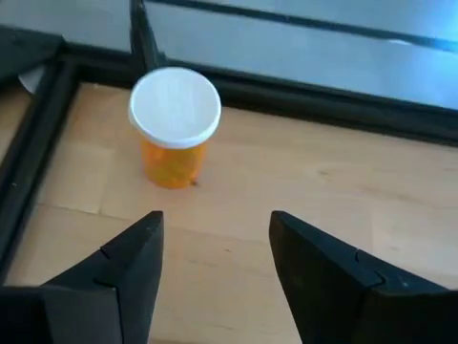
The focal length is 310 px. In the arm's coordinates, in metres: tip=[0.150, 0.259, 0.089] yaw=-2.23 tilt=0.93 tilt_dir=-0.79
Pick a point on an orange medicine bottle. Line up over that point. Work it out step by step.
Orange medicine bottle: at (174, 124)
Where the gripper would land: (178, 284)
Error right in the image ≈ -0.014 m
Error up in the image ≈ 0.056 m
Image right, in the arm's axes = (cos(yaw), sin(yaw)) = (cos(-2.23), sin(-2.23)) = (-0.612, -0.790)
Image up, in the arm's axes = (-sin(yaw), cos(yaw)) = (0.790, -0.612)
Move = error right * image right + error up * image up = -0.014 * (-0.612, -0.790) + 0.056 * (0.790, -0.612) = (0.053, -0.023) m
New position = tip + move = (0.150, 0.259) + (0.053, -0.023) = (0.203, 0.236) m
Distance to move = sqrt(0.053^2 + (-0.023)^2) = 0.058 m
Already lined up (within 0.02 m)? 0.058 >= 0.02, so no
